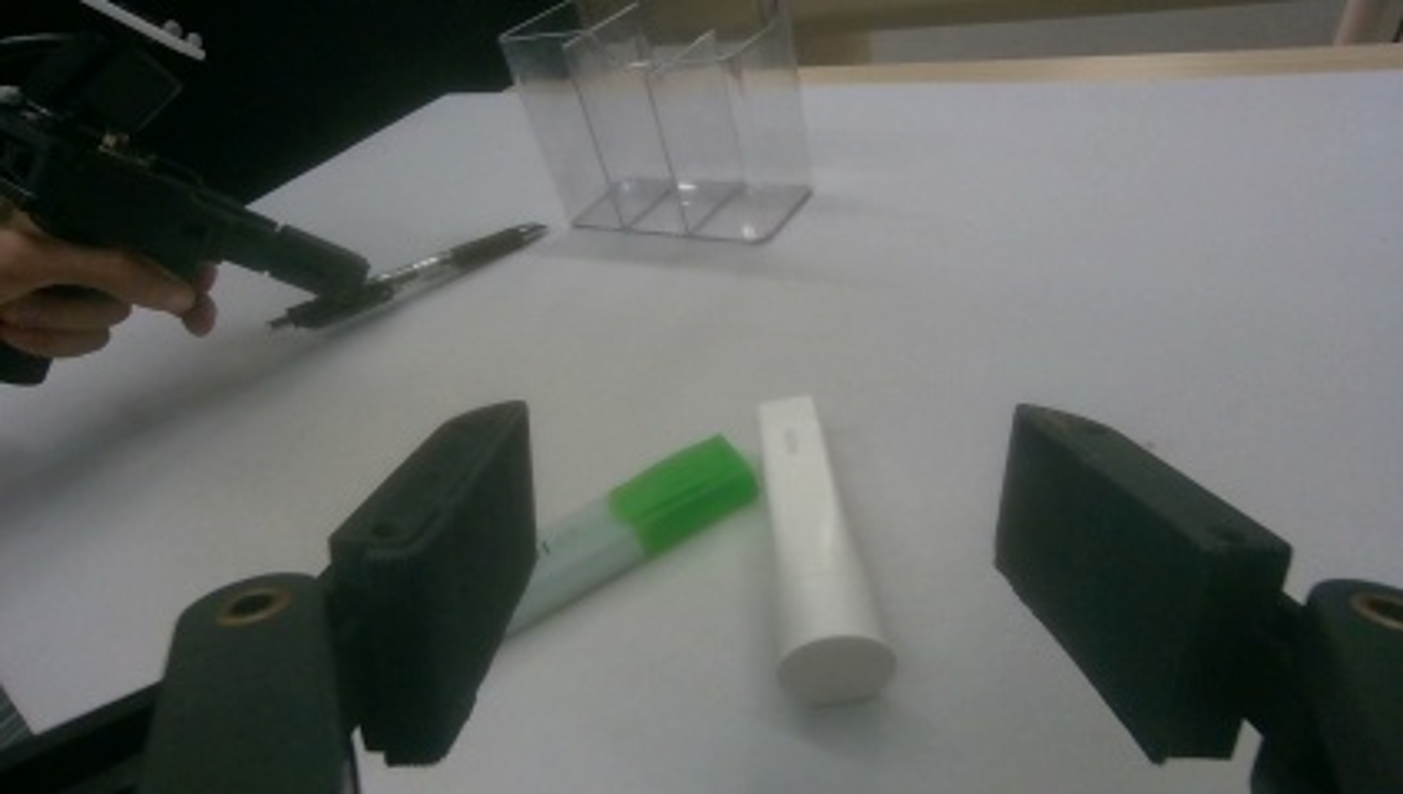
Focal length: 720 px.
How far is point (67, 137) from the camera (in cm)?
27.2
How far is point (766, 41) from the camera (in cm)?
30.3
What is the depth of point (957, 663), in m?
0.169
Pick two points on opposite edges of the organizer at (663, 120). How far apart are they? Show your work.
Real size ≈ 13.5 cm
Opposite edges: (531, 122), (802, 122)
Size in the image = 802 - 531 = 271 px
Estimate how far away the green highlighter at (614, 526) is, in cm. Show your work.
Real size ≈ 2.1 cm
Opposite edges: (601, 502), (637, 565)
Size in the image = √((637 - 601)² + (565 - 502)²) = 73 px
Depth = focal length × real size / size in the image = 720 × 2.1 / 73 = 20.7 cm
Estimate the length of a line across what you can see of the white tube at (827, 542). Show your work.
Real size ≈ 7.5 cm
Opposite edges: (819, 426), (839, 703)
Size in the image = √((839 - 819)² + (703 - 426)²) = 278 px
